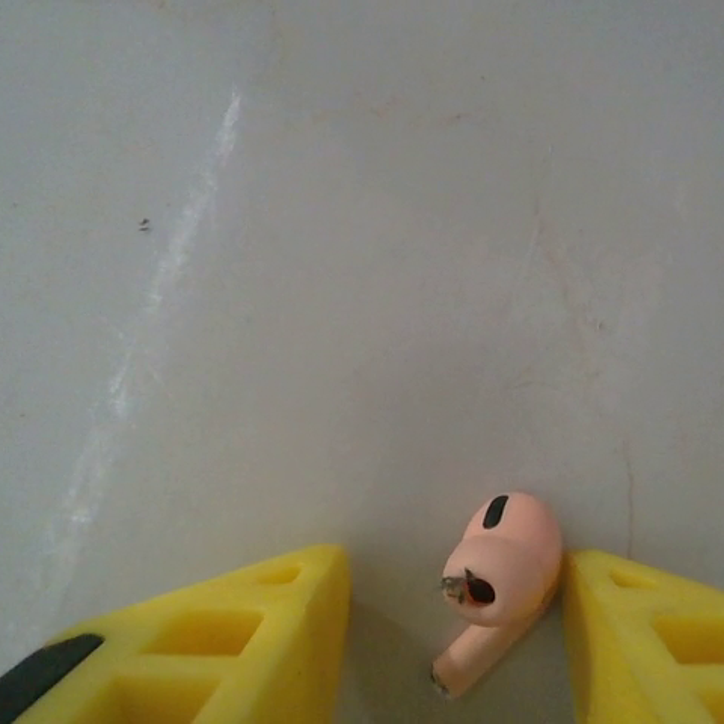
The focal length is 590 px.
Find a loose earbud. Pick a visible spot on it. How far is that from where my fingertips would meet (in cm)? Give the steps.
Where the fingertips would meet: at (455, 573), depth ≈ 9.4 cm
Loose earbud: at (498, 573), depth ≈ 8.1 cm
Ahead = object depth − fingertip depth = 8.1 − 9.4 = -1.3 cm
Right of the fingertips ≈ 0.6 cm
Down from the fingertips ≈ -0.5 cm
Straight-line distance = √(ahead² + right² + down²) = √((-1.3)² + 0.6² + (-0.5)²) = 1.5 cm
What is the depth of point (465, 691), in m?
0.092
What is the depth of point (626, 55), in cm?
10.2
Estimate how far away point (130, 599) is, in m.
0.095
